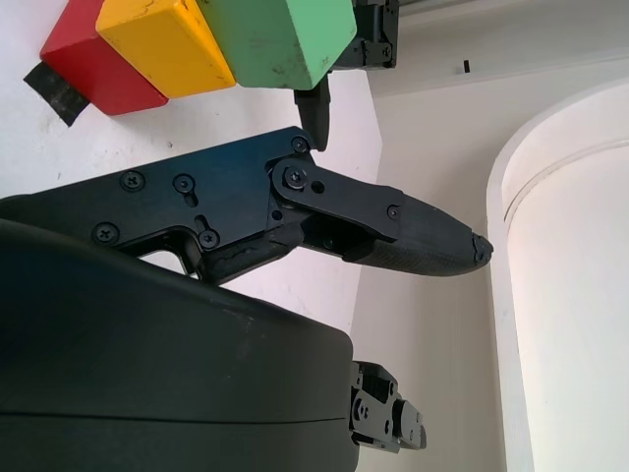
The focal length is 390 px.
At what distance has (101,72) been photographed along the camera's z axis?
0.647 ft

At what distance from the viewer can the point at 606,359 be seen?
2.716 feet

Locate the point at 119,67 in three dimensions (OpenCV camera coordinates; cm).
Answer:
(-10.2, -8.5, 19.2)

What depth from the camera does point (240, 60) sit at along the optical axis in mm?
184

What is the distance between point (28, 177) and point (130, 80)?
0.071m

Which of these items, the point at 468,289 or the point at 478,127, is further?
the point at 478,127

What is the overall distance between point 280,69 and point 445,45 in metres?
2.130

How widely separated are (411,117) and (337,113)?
1116 millimetres

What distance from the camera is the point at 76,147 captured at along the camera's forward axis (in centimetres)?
21.5

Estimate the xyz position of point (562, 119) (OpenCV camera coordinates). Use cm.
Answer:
(68.6, -33.6, 109.2)

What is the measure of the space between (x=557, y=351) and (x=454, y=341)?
0.241 metres

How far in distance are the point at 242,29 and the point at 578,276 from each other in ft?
3.469

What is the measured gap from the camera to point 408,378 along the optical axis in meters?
1.005

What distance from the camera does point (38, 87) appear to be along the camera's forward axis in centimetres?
19.5

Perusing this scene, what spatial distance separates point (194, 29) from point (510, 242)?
3.594 feet

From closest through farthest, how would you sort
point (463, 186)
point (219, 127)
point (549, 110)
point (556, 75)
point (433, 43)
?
point (219, 127) → point (549, 110) → point (463, 186) → point (556, 75) → point (433, 43)

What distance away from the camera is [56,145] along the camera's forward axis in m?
0.204

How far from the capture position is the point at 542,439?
778 mm

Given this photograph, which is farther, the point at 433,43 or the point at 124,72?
the point at 433,43

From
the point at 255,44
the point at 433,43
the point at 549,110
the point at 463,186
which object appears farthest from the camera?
the point at 433,43

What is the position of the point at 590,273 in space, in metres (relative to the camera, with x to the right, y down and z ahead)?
(0.669, 0.092, 0.955)

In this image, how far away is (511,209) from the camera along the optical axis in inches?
44.76

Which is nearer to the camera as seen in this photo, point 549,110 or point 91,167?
point 91,167
